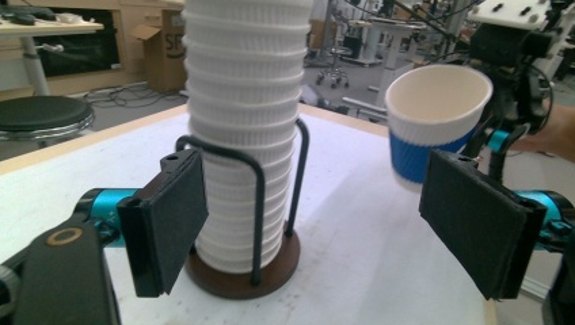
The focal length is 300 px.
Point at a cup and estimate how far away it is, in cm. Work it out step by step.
Pixel: (438, 96)
Edges: (391, 151), (471, 69)
Span in pixels = sqrt((471 - 391)**2 + (151 - 69)**2) = 115 px
Actual span ~ 9.2 cm
Distance from the camera = focal length * actual span / span in pixels = 300 * 9.2 / 115 = 24.0 cm
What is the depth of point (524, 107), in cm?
24.5
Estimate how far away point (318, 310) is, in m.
0.235
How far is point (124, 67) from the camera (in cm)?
255.3
